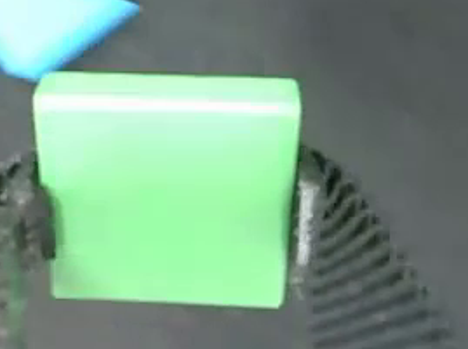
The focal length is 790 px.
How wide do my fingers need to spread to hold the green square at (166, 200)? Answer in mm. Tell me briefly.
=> Probably around 38 mm.
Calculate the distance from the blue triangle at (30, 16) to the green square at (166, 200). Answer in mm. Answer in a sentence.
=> It comes to 97 mm.
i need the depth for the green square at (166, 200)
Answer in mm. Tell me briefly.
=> 120 mm from the camera.
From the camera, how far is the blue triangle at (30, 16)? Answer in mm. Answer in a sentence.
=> The depth is 204 mm.
